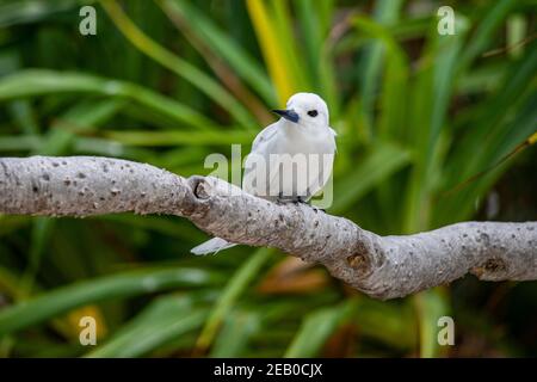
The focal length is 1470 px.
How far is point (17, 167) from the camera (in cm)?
133.1
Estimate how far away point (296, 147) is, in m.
1.672
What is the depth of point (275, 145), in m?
1.689
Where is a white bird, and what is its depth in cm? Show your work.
Pixel: (288, 158)
Endpoints: (207, 253), (326, 105)
Span in the image = √((326 - 207)² + (253 - 105)²) = 190 px
Real span ≈ 22.0 cm
Depth = focal length × real span / span in the image = 1470 × 22.0 / 190 = 170.2 cm
